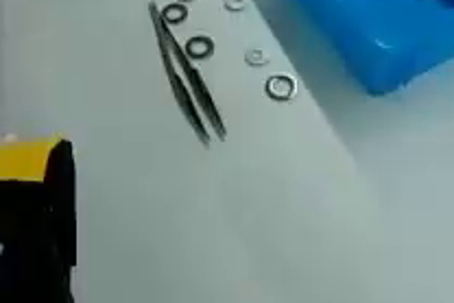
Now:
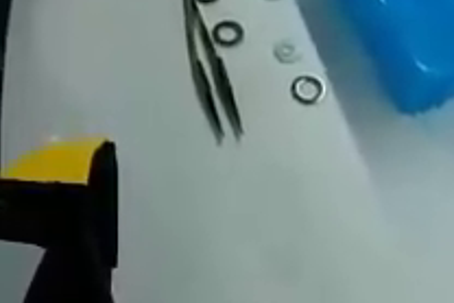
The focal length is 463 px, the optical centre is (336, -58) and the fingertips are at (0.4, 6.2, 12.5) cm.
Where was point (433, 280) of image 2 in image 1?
[422, 247]
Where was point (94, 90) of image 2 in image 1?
[81, 116]
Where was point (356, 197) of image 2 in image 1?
[335, 181]
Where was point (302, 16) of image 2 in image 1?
[266, 22]
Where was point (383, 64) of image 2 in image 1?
[347, 54]
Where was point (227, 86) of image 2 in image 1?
[205, 94]
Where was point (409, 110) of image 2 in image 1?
[377, 91]
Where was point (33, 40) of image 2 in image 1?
[14, 80]
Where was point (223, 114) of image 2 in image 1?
[206, 119]
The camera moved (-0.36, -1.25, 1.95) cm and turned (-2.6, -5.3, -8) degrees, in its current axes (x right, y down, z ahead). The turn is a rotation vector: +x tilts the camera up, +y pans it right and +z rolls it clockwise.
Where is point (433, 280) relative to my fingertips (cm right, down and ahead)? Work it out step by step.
Same point in image 1: (422, 247)
Lens distortion: too large to triangulate
Depth by eye ≈ 17.1 cm
Right of the camera ≈ 4.5 cm
Down from the camera ≈ 15.9 cm
From the fingertips = (right, down, depth) - fingertips = (4.5, 15.9, 17.1) - (0.4, 6.2, 12.5) = (4.1, 9.7, 4.6) cm
Would the fingertips close on that exact spot? no
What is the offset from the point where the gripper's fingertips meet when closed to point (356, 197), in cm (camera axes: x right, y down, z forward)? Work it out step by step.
Same point in image 1: (335, 181)
Lens distortion: too large to triangulate
Depth by eye ≈ 20.3 cm
Right of the camera ≈ 1.0 cm
Down from the camera ≈ 12.6 cm
From the fingertips = (right, down, depth) - fingertips = (1.0, 12.6, 20.3) - (0.4, 6.2, 12.5) = (0.6, 6.4, 7.8) cm
Would the fingertips close on that exact spot? no
